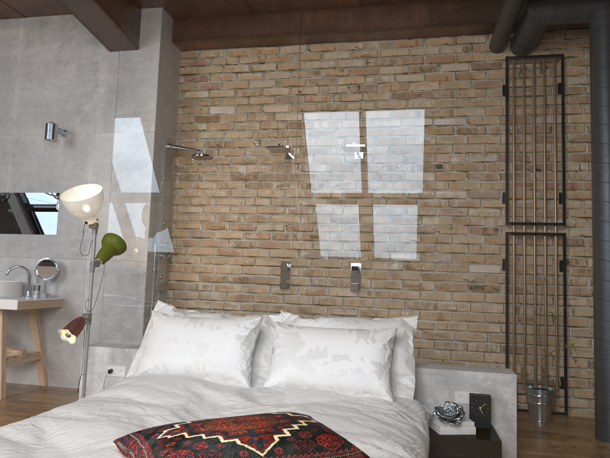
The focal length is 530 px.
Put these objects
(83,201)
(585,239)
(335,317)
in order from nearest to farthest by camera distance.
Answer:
(83,201)
(335,317)
(585,239)

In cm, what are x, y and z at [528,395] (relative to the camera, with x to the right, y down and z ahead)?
(169, 126, 400)

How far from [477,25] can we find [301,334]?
7.64 ft

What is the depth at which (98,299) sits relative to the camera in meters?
4.56

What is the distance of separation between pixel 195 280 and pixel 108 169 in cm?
161

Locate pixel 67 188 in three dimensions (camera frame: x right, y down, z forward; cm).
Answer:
(-212, -36, 473)

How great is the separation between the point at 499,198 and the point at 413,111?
2.64ft

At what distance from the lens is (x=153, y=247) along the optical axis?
382 cm

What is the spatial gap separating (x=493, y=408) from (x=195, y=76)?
2994 millimetres

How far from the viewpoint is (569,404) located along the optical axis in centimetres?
414

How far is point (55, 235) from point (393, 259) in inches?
121

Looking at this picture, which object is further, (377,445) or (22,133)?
(22,133)

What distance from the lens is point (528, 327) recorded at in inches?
165

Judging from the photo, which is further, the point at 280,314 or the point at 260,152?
the point at 260,152

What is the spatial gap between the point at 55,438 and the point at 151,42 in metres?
2.98

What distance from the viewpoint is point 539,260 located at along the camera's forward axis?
4214mm

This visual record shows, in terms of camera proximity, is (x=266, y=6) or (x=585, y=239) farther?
(x=585, y=239)

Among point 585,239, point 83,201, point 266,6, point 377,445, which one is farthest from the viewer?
point 585,239

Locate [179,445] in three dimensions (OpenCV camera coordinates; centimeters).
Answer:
(-37, 64, 156)

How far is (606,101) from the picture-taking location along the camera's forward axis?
3659mm

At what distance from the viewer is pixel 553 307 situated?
164 inches

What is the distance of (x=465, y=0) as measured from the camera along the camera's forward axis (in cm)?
355

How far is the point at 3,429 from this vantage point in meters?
2.09
